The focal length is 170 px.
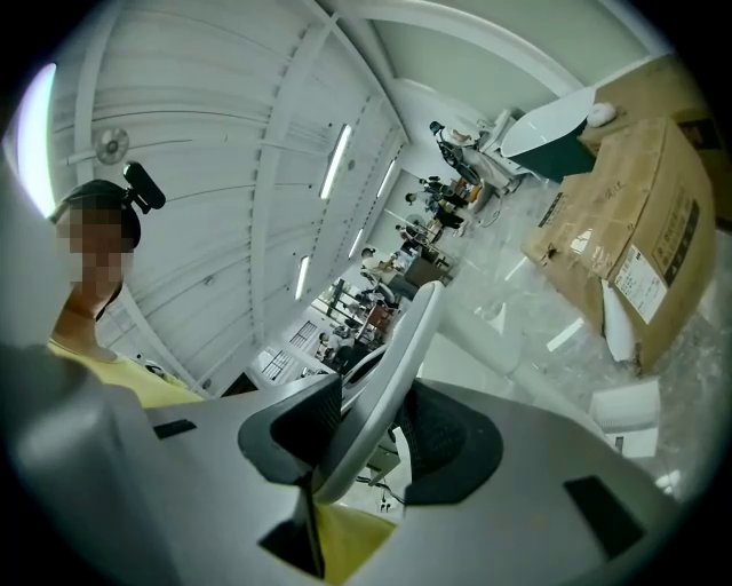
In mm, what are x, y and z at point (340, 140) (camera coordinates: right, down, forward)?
(-375, -2150, 1963)

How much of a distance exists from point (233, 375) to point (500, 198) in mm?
6014

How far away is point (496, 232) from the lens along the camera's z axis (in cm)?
200.9

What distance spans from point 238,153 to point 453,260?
146.49 inches

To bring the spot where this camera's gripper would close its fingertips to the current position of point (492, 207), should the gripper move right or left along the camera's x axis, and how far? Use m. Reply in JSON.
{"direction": "right", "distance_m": 2.248}

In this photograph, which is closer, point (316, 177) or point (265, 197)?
point (265, 197)

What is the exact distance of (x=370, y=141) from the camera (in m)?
3.105

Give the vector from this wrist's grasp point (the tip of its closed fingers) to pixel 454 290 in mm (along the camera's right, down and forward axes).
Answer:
(1353, -85, 2373)

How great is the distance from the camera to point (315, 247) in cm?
408.1

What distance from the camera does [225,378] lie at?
8.696 ft

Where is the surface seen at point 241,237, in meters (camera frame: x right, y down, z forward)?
(-1.650, -0.724, 1.938)

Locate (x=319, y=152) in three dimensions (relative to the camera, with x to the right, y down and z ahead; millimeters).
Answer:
(-652, -1933, 1968)

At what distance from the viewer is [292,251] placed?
3.309 m

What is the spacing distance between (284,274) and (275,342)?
1741 millimetres

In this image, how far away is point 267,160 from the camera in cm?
146.6

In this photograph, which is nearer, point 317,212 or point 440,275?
point 440,275

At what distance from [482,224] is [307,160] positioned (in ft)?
10.154

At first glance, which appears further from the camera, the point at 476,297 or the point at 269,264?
the point at 269,264

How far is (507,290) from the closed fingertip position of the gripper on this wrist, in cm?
180.6

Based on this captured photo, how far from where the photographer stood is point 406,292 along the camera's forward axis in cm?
301.1

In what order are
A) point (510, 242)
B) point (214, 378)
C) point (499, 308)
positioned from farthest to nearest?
point (214, 378), point (510, 242), point (499, 308)

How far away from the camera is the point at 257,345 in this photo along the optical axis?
3601 mm

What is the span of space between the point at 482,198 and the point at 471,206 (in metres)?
0.317

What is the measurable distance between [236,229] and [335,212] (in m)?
2.541

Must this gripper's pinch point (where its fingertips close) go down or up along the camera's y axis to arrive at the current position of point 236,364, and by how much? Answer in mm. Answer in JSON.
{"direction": "down", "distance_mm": 1480}

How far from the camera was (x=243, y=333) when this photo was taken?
3.036 metres

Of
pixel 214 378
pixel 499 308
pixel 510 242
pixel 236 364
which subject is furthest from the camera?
pixel 236 364
